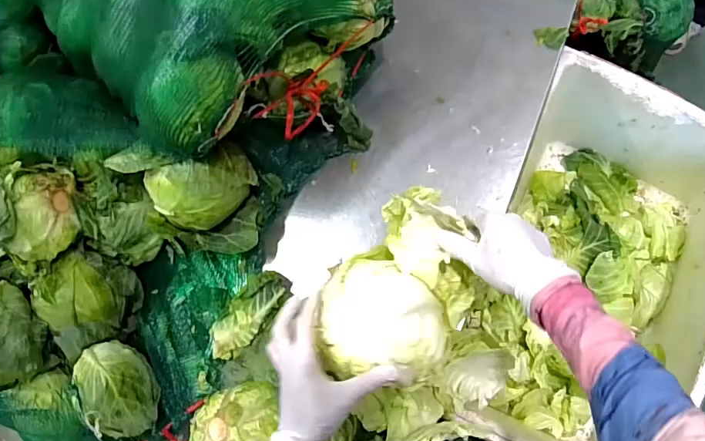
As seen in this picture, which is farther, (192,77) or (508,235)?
(192,77)

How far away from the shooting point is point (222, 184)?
0.595 meters

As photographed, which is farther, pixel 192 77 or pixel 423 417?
pixel 423 417

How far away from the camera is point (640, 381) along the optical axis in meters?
0.288

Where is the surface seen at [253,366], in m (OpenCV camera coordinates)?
(-0.132, 0.185, 0.589)

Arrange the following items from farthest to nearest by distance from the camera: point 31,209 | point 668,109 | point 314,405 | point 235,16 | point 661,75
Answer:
1. point 661,75
2. point 668,109
3. point 31,209
4. point 235,16
5. point 314,405

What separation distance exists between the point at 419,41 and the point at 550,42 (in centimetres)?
20.2

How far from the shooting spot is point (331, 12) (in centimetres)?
53.7

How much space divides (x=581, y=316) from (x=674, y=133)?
61.1cm

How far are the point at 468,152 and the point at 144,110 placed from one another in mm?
415

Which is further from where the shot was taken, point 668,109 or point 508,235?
point 668,109

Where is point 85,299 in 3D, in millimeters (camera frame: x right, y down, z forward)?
(-381, 92, 588)

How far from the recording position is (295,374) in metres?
0.446

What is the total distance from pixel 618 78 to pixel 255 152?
61.6cm

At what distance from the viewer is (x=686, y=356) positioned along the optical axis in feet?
2.008

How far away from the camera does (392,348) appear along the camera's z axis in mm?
450

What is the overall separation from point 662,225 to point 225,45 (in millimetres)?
896

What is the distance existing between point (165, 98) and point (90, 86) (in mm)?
259

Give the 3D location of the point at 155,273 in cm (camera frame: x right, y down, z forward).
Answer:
(-31.3, 7.2, 70.2)

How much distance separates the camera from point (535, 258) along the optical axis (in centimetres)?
41.2

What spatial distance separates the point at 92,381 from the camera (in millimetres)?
536

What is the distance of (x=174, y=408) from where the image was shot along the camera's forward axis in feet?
1.963

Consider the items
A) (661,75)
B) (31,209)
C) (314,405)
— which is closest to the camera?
(314,405)
